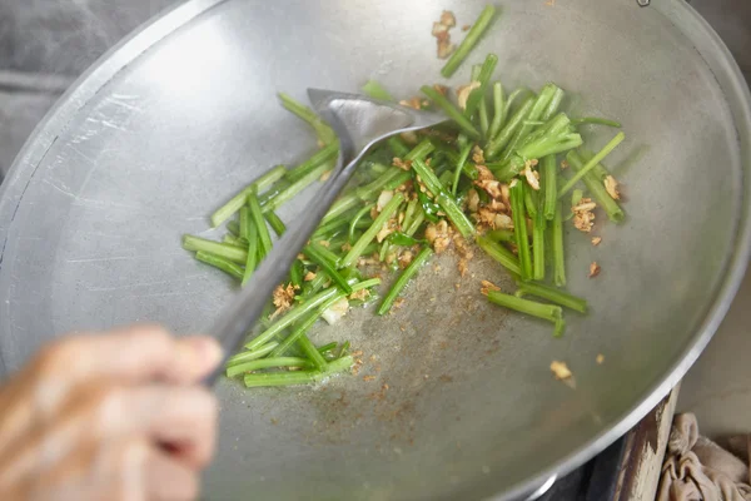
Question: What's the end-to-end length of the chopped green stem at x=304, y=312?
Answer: 3.1 inches

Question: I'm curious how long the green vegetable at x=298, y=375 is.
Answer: 2.2 inches

